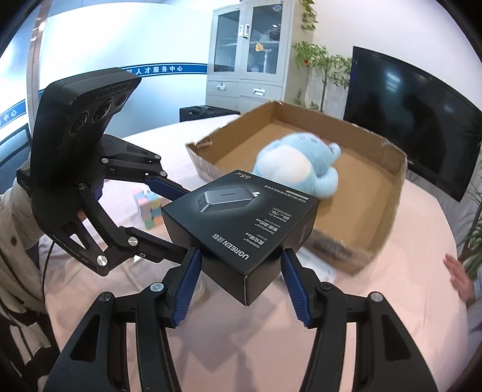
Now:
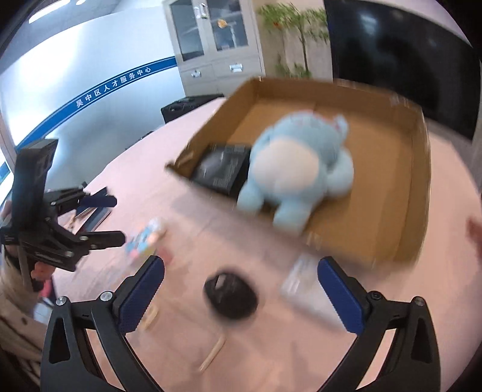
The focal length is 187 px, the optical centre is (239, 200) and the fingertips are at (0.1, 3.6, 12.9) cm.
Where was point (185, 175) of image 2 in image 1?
[200, 158]
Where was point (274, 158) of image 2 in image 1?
[278, 156]
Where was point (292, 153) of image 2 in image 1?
[291, 156]
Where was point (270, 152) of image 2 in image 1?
[275, 153]
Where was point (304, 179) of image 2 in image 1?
[298, 174]
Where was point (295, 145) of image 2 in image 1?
[295, 151]
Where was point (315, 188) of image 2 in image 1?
[305, 183]
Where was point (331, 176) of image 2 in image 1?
[319, 181]
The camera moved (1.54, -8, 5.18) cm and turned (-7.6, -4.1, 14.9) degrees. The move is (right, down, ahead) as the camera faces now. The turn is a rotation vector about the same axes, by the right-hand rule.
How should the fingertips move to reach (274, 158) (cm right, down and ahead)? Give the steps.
Match in image 1: (278, 156)
Lens distortion: small
With the camera's turn undone = (278, 156) rotated by (7.6, 4.1, -14.9) degrees = (277, 117)
Disparity in y = 117 − 158 = -41 px
Pixels from centre = 117 − 200 = -83 px
Depth = (focal length × move down − pixels from centre × move ahead) ÷ disparity = (187 × (-8) − (-83) × 5.18) ÷ (-41) = (-1496 − (-429.94)) ÷ (-41) = -1066.06 ÷ (-41) = 26.0 cm
Right of the camera ≈ 5.1 cm
Down from the camera ≈ -6.0 cm
From the fingertips = (right, down, depth) − fingertips = (5.1, -6.0, 26.0) − (0.1, 3.6, 12.9) = (5.0, -9.6, 13.1) cm
Between the fingers? no
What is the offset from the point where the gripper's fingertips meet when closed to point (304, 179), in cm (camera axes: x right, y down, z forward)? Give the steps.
Match in image 1: (298, 174)
Lens distortion: small
With the camera's turn undone = (298, 174) rotated by (7.6, 4.1, -14.9) degrees = (303, 130)
Disparity in y = 130 − 179 = -49 px
Pixels from centre = 130 − 200 = -70 px
Depth = (focal length × move down − pixels from centre × move ahead) ÷ disparity = (187 × (-8) − (-70) × 5.18) ÷ (-49) = (-1496 − (-362.6)) ÷ (-49) = -1133.4 ÷ (-49) = 23.1 cm
Right of the camera ≈ 8.4 cm
Down from the camera ≈ -2.8 cm
From the fingertips = (right, down, depth) − fingertips = (8.4, -2.8, 23.1) − (0.1, 3.6, 12.9) = (8.3, -6.4, 10.2) cm
Between the fingers? no
